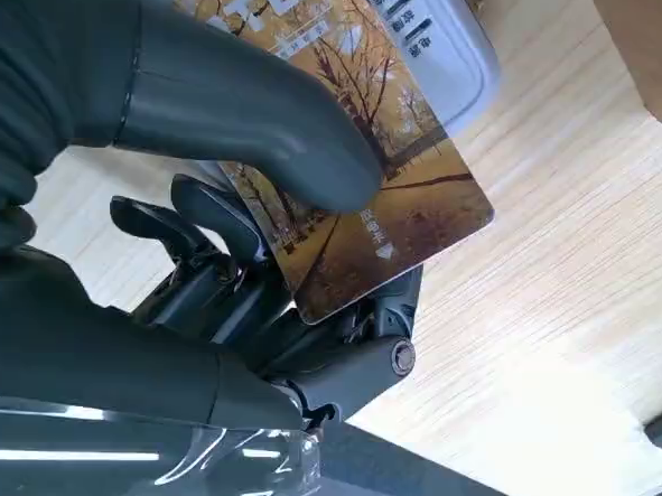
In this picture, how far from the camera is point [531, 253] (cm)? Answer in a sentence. Relative to the camera, point [531, 253] sits at a depth of 20.7 cm.
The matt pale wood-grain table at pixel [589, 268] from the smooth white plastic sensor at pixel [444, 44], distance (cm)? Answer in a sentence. The distance of the matt pale wood-grain table at pixel [589, 268] from the smooth white plastic sensor at pixel [444, 44] is about 14.4 cm.
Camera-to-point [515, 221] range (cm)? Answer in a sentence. The camera sees point [515, 221] at a depth of 19.4 cm.
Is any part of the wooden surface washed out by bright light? Yes, near the lower right
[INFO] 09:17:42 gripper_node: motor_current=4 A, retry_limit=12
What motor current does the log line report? 4 A
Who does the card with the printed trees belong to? Can't tell from the photo
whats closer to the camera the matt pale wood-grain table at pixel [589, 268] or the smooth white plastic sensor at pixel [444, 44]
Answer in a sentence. Comparing the matt pale wood-grain table at pixel [589, 268] with the smooth white plastic sensor at pixel [444, 44], the nearer to the camera is the smooth white plastic sensor.
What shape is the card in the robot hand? It is a flat rectangle with rounded corners.
